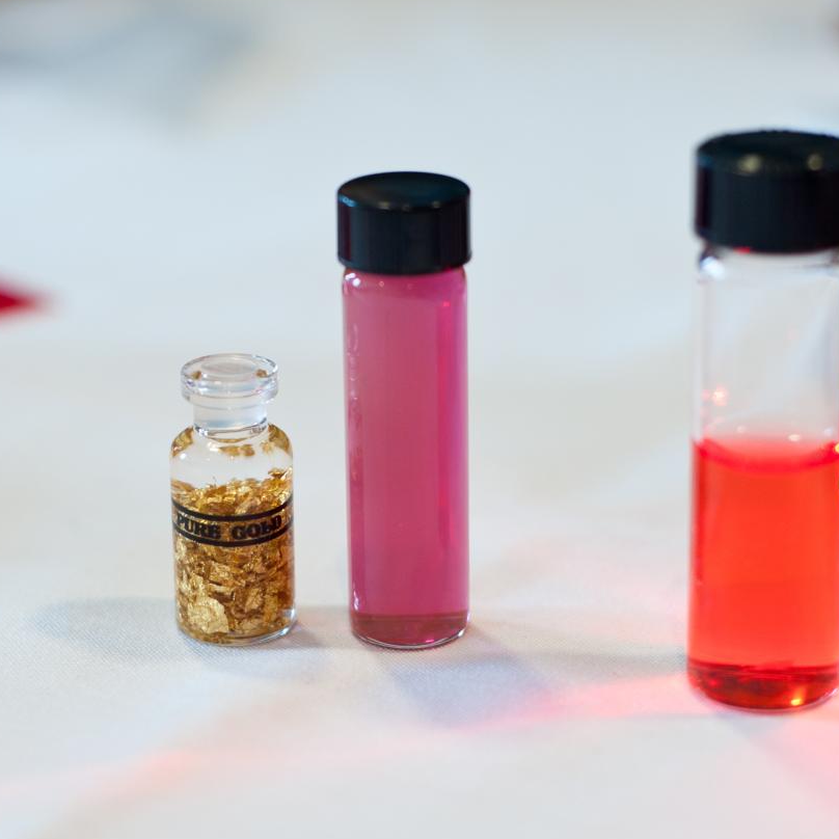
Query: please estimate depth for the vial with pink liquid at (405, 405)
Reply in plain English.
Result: 358 mm, roughly.
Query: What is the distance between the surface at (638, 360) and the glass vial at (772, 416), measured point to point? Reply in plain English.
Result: ~137 mm
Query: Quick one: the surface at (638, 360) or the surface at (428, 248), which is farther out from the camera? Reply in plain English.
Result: Farther: the surface at (638, 360)
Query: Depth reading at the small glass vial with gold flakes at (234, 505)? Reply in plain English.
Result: I'd estimate 363 mm.
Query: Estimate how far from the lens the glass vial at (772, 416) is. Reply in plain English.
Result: It's roughly 347 mm from the lens.
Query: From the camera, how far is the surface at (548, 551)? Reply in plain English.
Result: It's 404 mm away.
